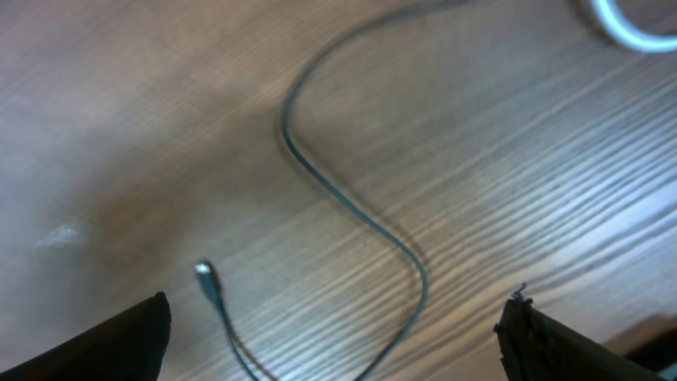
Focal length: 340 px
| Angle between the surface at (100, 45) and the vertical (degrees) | 90 |
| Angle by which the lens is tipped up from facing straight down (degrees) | 10 |
